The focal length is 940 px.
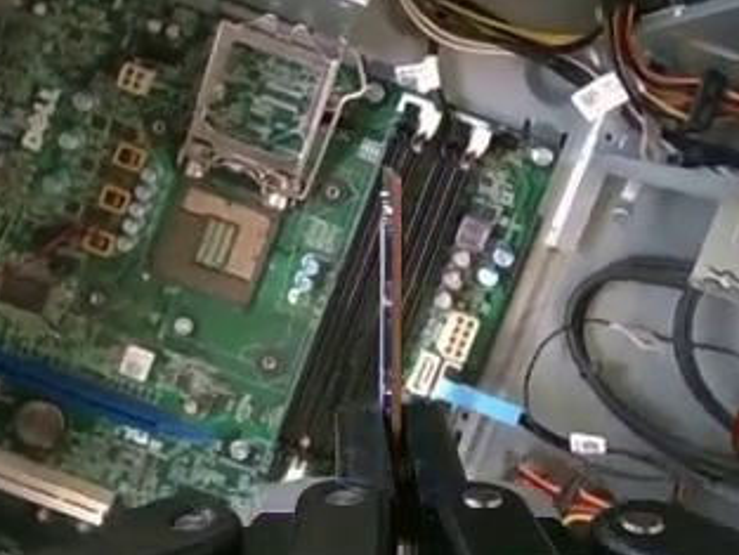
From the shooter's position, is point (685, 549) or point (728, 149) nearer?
point (685, 549)

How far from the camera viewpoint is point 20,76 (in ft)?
1.197

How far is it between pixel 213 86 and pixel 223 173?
37 millimetres

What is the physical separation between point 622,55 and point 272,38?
0.128 meters

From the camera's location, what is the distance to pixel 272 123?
0.371 meters

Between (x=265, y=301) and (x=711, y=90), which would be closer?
(x=711, y=90)

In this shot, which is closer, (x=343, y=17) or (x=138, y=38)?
(x=343, y=17)

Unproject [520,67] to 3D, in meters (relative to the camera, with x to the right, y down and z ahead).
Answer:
(0.062, -0.087, 0.381)

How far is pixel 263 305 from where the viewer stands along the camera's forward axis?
1.260 feet

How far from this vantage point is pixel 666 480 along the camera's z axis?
1.317 ft

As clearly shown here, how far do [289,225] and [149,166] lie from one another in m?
0.061

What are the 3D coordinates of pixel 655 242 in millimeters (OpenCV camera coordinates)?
(120, -15, 397)

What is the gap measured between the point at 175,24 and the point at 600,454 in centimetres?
24.8

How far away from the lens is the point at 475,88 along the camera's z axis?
38.0cm

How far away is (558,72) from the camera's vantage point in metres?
0.369

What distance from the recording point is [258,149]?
1.198 feet

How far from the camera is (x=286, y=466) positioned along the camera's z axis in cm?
38.0
